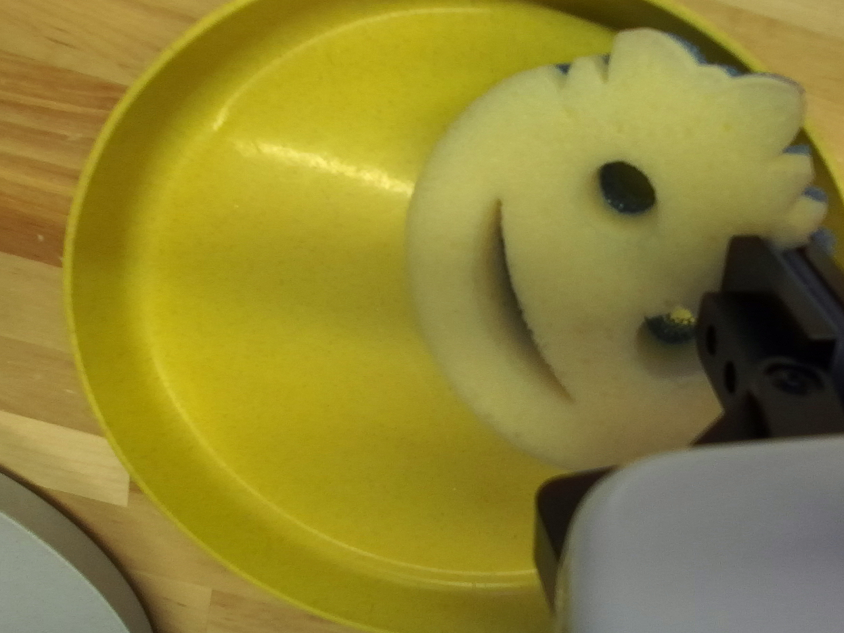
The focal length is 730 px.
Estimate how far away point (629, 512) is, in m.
0.074
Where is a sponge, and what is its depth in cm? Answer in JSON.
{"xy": [584, 241], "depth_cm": 16.7}
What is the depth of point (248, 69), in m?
0.211
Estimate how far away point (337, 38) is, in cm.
20.6
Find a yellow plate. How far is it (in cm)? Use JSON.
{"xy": [266, 308], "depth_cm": 24.6}
